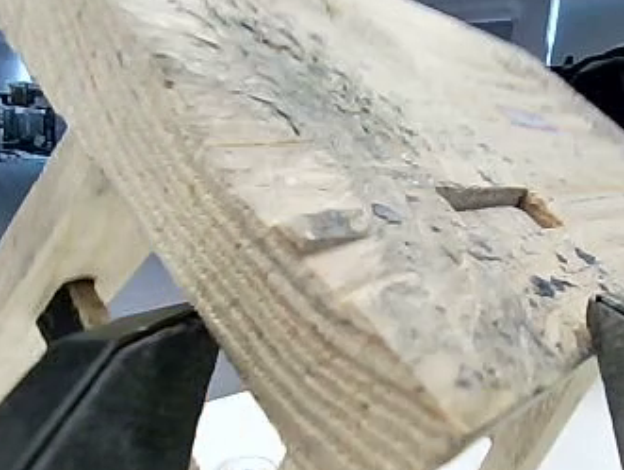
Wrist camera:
point (138, 112) minus point (123, 342) depth:
20 millimeters
depth at point (244, 189):
86 millimeters
distance between point (189, 72) and point (74, 380):
49 millimeters
point (204, 206) camera distance:
86 millimeters
depth to point (189, 72):
95 millimeters
